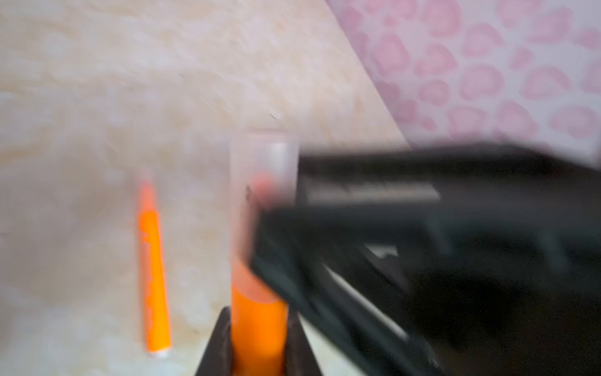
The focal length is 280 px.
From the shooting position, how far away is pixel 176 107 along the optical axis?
274mm

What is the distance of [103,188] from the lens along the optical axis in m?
0.20

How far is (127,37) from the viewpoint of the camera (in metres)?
0.26

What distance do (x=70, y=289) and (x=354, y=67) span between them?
615 millimetres

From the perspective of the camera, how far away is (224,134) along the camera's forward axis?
0.31 metres

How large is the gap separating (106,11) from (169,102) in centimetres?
10.8

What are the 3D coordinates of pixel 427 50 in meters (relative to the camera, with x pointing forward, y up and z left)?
(0.645, 0.283, -0.272)

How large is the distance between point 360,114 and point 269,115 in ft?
0.81

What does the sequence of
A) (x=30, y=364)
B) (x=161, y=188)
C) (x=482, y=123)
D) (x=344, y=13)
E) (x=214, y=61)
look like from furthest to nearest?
(x=344, y=13) → (x=482, y=123) → (x=214, y=61) → (x=161, y=188) → (x=30, y=364)

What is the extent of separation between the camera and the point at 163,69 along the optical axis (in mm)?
276

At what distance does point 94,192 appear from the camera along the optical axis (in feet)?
0.65

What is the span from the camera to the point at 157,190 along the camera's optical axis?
0.23 metres

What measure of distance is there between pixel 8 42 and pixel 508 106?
771 mm

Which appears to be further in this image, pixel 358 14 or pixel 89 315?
pixel 358 14

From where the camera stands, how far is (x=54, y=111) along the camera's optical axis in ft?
0.63

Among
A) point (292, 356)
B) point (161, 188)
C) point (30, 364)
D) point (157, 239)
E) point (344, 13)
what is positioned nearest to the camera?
point (292, 356)

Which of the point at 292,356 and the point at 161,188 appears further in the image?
the point at 161,188

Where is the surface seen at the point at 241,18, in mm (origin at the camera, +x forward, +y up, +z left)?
(401, 242, 91)

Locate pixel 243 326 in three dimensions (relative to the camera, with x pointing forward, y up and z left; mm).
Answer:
(72, -32, 15)

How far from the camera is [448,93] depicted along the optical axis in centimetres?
65.6

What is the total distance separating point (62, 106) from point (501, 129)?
0.74 meters

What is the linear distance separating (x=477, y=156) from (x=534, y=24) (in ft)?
2.13

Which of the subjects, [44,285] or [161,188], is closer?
[44,285]
